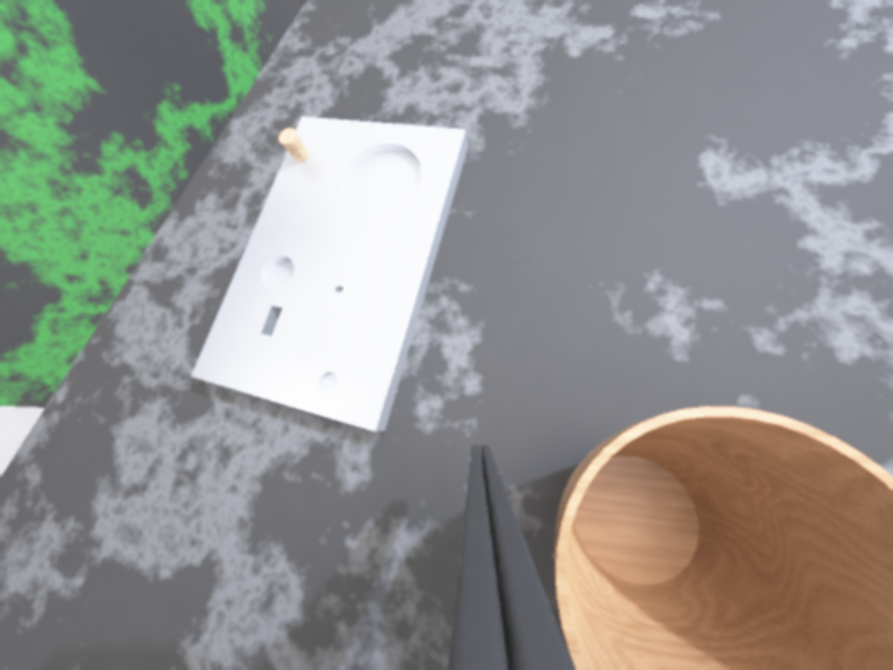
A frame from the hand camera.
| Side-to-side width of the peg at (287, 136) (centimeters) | 1.2 cm |
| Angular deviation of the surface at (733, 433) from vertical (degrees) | 9° |
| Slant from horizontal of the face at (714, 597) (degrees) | 75° |
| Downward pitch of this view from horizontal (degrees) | 72° |
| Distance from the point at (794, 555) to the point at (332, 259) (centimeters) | 23.7 cm |
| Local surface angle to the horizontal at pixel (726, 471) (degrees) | 76° |
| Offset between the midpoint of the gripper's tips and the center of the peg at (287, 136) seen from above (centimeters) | 22.0 cm |
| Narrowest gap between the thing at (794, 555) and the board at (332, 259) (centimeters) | 9.3 cm |
